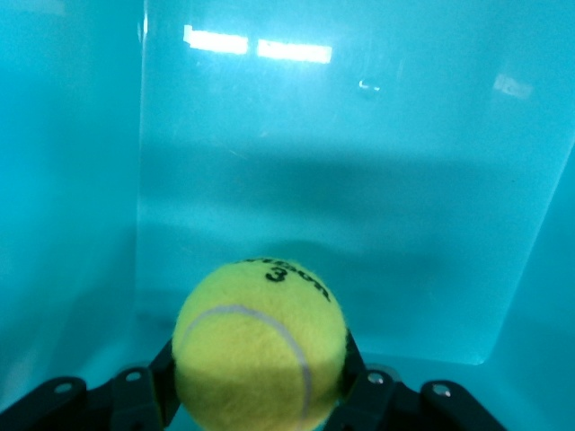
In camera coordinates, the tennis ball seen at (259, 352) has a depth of 0.107 metres.
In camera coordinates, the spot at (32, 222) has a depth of 0.113 metres.
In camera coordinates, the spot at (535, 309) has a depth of 0.187 metres.
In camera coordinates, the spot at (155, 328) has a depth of 0.203 metres.
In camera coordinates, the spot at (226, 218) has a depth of 0.185 metres.
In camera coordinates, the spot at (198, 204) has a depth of 0.183 metres.
